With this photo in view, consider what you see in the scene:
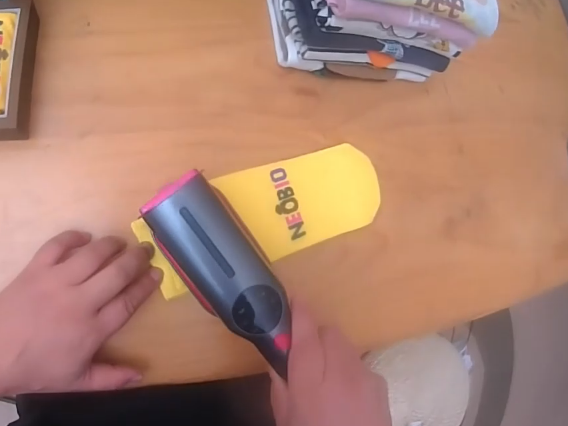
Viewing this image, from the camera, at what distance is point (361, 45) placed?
36.0 centimetres

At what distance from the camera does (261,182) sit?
372 mm

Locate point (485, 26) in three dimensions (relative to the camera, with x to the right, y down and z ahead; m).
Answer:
(0.197, -0.168, 0.321)

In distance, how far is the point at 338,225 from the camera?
0.40 metres

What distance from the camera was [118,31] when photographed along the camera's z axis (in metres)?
0.33

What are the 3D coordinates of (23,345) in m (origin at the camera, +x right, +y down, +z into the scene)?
(-0.176, 0.095, 0.230)

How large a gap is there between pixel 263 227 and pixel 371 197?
0.12m

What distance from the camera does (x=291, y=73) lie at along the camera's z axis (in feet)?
1.28

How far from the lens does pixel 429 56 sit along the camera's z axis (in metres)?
0.39

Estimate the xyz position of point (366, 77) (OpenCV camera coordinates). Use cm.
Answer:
(9.3, -14.5, 42.1)

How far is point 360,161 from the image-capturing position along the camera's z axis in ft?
1.35

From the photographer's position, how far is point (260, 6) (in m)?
0.39

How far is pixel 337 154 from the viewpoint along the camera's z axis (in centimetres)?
40.1
